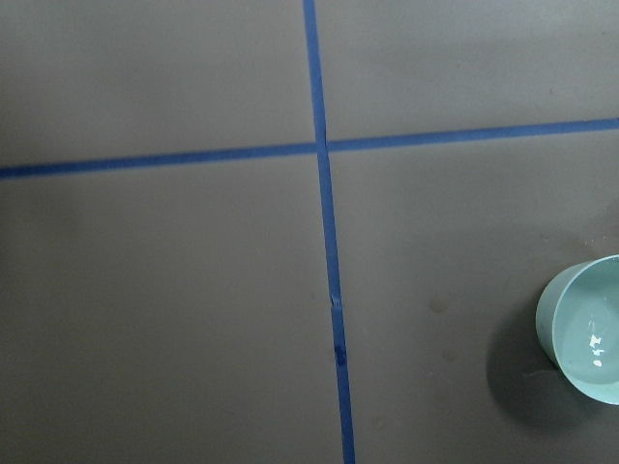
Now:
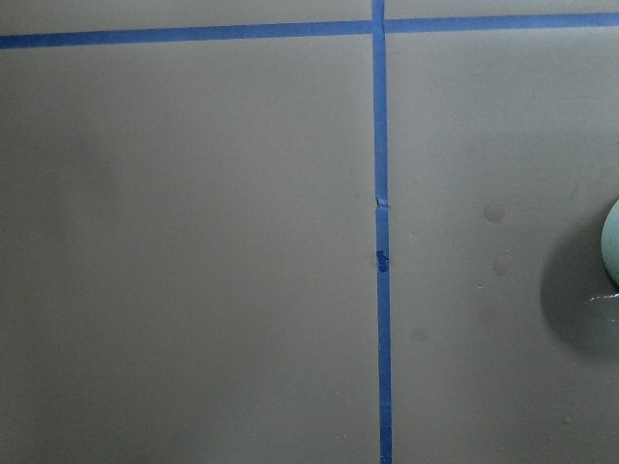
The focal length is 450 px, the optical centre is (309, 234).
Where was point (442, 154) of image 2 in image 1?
[387, 255]
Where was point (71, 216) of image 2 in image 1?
[42, 333]
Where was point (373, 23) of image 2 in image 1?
[317, 145]
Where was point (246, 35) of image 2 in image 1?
[203, 160]
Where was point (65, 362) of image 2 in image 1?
out of view
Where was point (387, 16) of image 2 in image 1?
[329, 138]
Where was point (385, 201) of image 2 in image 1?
[339, 300]
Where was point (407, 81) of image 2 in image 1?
[351, 193]
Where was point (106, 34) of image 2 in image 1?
[73, 165]
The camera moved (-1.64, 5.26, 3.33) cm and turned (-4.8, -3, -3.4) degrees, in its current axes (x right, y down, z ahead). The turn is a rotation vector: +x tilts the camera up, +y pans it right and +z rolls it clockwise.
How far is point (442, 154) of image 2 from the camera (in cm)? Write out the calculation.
In image 1: (387, 255)
Lens distortion: small
With the camera's turn undone = (387, 255) rotated by (4.8, 3, 3.4) degrees = (411, 223)
Parallax in y = 223 - 154 = 69 px
Pixels from centre = 223 - 234 = -11 px
Depth = (focal length · move down - pixels from centre · move ahead) / parallax = (450 · 5.26 - (-11) · 3.33) / 69 = (2367 - (-36.63)) / 69 = 2403.63 / 69 = 34.8 cm
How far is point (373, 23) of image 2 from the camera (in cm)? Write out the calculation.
In image 1: (317, 145)
Lens distortion: small
With the camera's turn undone = (317, 145) rotated by (4.8, 3, 3.4) degrees = (348, 106)
Parallax in y = 106 - 23 = 83 px
Pixels from centre = 106 - 234 = -128 px
Depth = (focal length · move down - pixels from centre · move ahead) / parallax = (450 · 5.26 - (-128) · 3.33) / 83 = (2367 - (-426.24)) / 83 = 2793.24 / 83 = 33.7 cm
